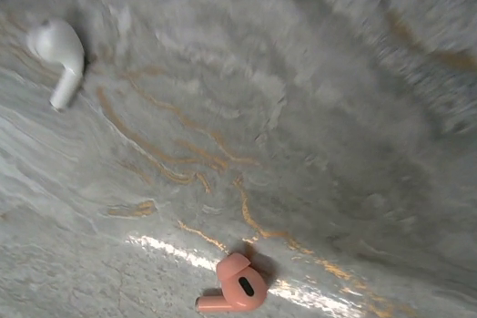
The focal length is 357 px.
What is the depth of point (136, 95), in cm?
13.5
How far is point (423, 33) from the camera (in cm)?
9.8
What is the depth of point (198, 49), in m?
0.122
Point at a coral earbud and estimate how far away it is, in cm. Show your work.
Location: (235, 288)
Endpoints: (219, 282), (260, 305)
Span in the image = √((260 − 219)² + (305 − 282)²) = 47 px
Actual span ≈ 1.7 cm
Depth = focal length × actual span ÷ span in the image = 357 × 1.7 ÷ 47 = 12.9 cm
